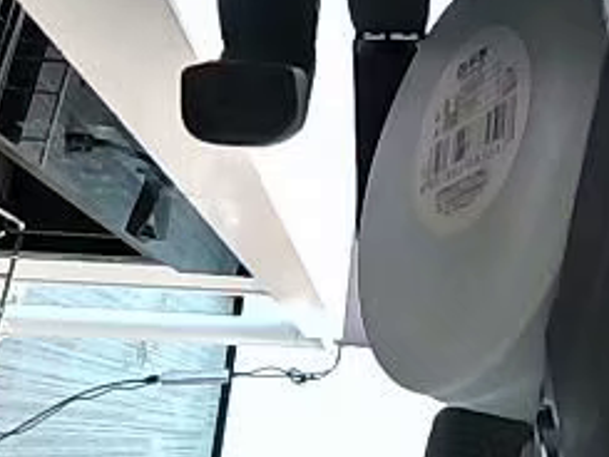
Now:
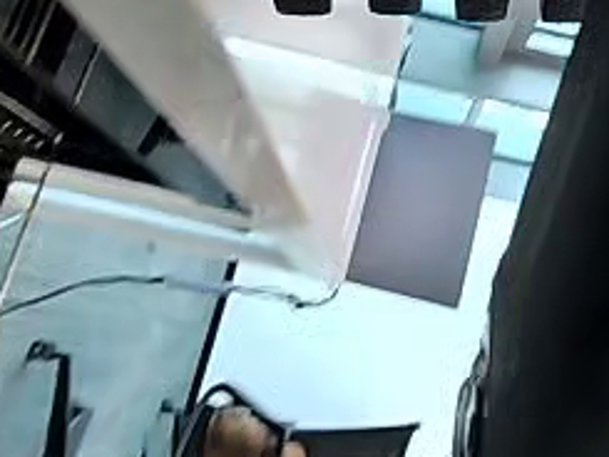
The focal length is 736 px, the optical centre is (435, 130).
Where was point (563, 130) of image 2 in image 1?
on the gripper
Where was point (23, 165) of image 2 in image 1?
out of view
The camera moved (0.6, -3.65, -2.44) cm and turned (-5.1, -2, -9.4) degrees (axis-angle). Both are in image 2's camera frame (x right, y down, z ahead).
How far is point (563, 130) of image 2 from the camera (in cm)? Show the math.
Same point in image 1: it moves with the camera, so can't triangulate
Depth by eye ≈ 6.4 cm
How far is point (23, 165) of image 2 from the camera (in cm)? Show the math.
Same point in image 1: out of view, so can't triangulate
Depth by eye ≈ 65.4 cm
